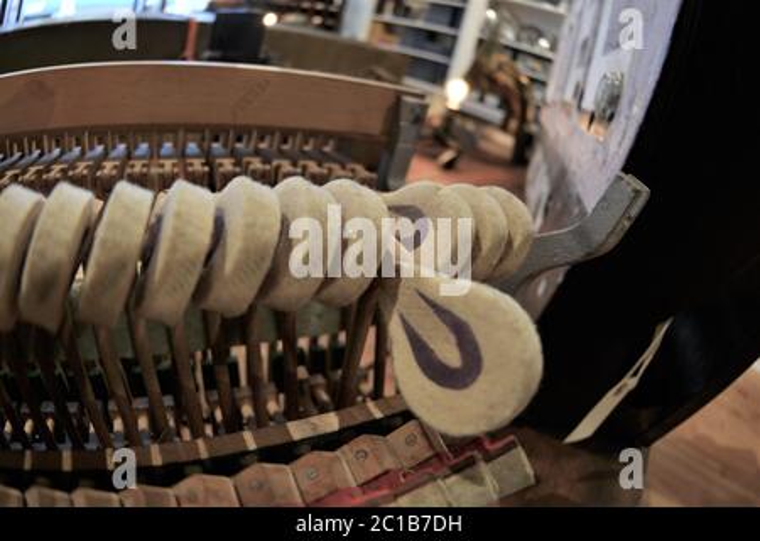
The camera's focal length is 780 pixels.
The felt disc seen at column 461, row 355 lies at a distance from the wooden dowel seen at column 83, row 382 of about sixteen centimetres.
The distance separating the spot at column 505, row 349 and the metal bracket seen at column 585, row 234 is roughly eleven centimetres.
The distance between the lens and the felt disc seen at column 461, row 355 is twenty-six centimetres.
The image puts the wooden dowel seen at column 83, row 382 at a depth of thirty-one centimetres.
